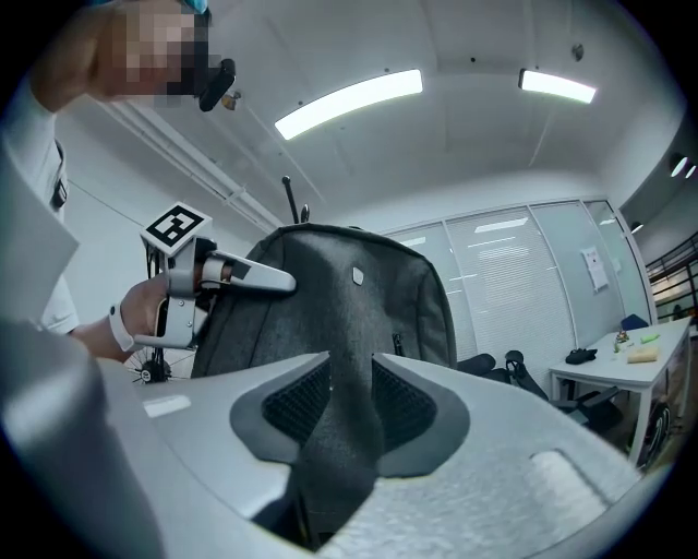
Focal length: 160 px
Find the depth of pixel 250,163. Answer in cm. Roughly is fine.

176

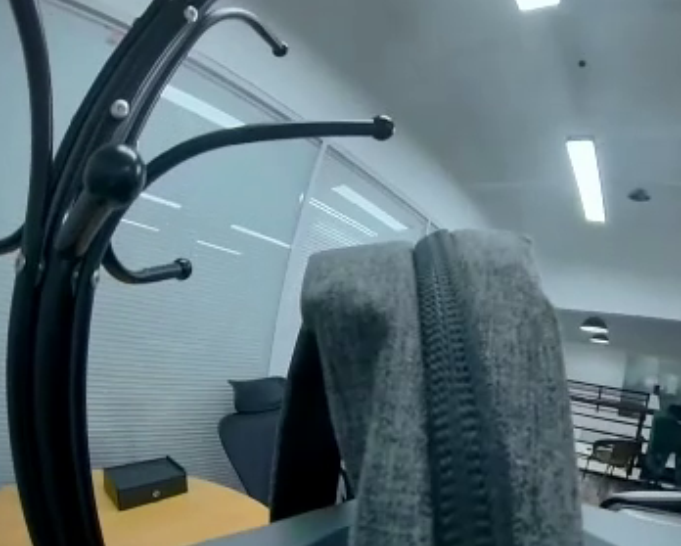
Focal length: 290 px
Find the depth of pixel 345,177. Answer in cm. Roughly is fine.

186

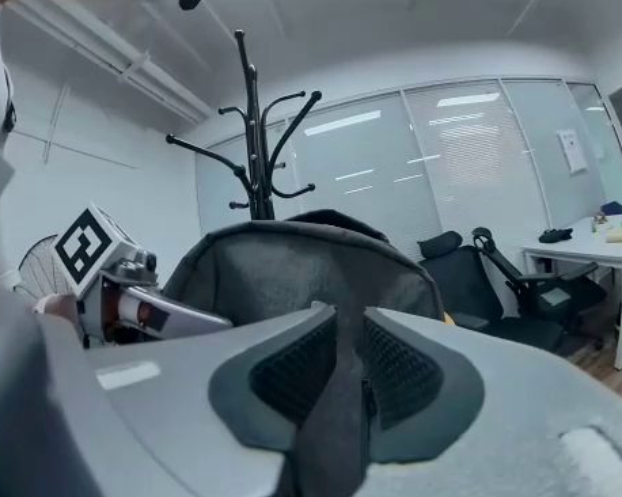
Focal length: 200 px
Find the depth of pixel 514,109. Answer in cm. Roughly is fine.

102

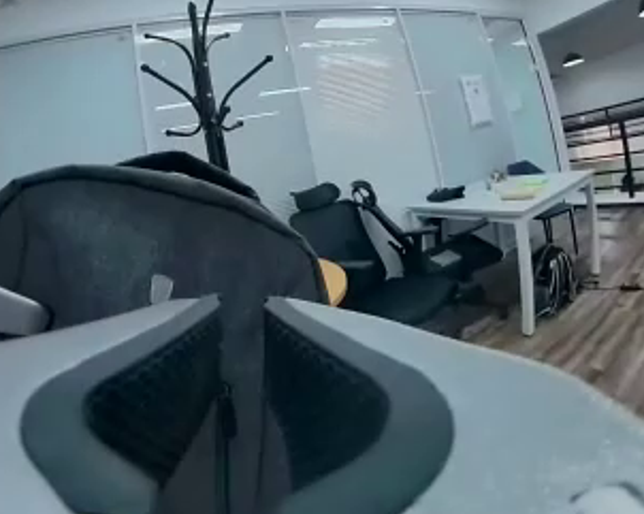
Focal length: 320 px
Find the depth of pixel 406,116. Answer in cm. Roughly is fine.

238

